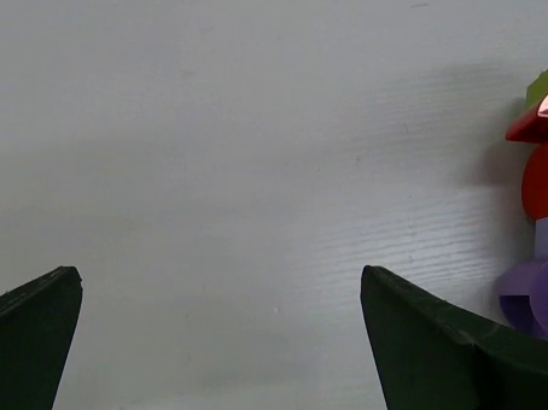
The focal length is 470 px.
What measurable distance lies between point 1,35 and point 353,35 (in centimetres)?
23.1

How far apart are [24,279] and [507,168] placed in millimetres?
269

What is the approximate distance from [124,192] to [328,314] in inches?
5.14

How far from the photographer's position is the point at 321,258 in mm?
248

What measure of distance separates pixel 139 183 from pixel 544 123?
0.205m

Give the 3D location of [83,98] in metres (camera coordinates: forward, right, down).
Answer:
(0.287, -0.118, -0.066)

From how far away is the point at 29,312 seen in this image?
0.110 metres

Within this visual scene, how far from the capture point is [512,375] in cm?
7.0

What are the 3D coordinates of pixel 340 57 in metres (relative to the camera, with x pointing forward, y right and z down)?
(0.293, 0.040, -0.089)

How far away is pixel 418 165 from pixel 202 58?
145 mm

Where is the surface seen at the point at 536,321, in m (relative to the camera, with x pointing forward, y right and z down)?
(0.210, 0.113, 0.050)

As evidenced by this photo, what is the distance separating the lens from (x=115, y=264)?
9.75 inches

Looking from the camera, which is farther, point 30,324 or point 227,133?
point 227,133

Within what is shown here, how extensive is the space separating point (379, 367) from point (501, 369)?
63mm

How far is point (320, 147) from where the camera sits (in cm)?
27.1

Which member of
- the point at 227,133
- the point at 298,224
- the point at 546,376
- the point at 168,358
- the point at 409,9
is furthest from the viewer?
the point at 409,9

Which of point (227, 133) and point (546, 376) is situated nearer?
point (546, 376)

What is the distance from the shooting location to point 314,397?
0.223 m

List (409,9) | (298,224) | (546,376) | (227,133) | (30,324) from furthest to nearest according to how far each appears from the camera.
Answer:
(409,9) → (227,133) → (298,224) → (30,324) → (546,376)

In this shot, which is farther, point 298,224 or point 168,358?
point 298,224

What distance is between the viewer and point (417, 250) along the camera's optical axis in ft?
0.818

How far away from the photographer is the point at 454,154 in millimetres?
269

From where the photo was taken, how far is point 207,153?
0.889 ft
